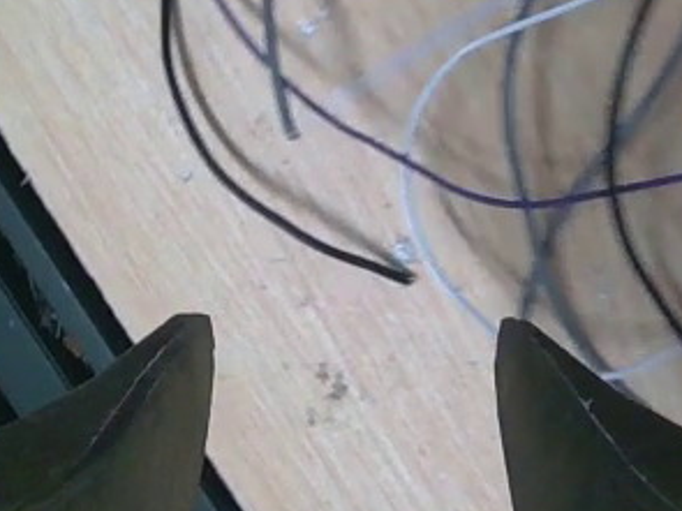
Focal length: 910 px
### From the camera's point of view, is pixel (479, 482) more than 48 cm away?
No

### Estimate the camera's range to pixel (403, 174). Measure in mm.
It's 226 mm away.

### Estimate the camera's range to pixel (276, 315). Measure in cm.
I'd say 24 cm.

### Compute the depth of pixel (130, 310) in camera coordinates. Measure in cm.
About 25 cm from the camera.

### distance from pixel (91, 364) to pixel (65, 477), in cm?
roughly 18 cm

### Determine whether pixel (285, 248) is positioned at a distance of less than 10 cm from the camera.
No

